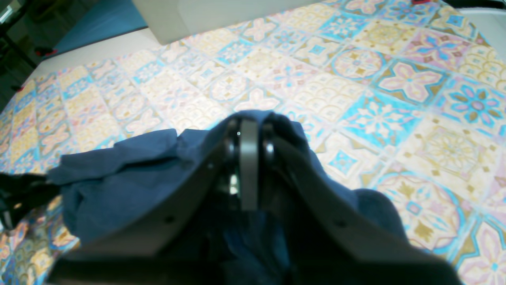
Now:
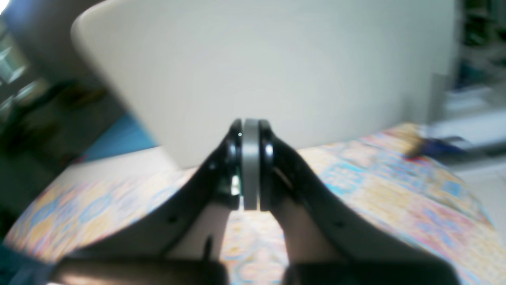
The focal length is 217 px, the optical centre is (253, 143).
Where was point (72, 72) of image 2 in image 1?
out of view
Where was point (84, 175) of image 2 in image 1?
[58, 65]
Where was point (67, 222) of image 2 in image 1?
[49, 102]
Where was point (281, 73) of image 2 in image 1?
out of view
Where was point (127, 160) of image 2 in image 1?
[104, 45]
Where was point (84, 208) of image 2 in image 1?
[64, 89]
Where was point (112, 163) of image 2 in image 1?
[88, 50]
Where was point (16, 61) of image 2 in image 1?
out of view
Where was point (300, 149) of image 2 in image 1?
[297, 10]
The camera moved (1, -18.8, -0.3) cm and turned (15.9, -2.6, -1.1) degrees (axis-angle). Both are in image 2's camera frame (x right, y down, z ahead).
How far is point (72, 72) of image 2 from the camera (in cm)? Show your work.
Match in image 1: out of view, so can't triangulate
Depth by eye ≈ 239.2 cm
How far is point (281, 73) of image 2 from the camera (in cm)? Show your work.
Match in image 1: out of view, so can't triangulate
Depth by eye ≈ 49.1 cm
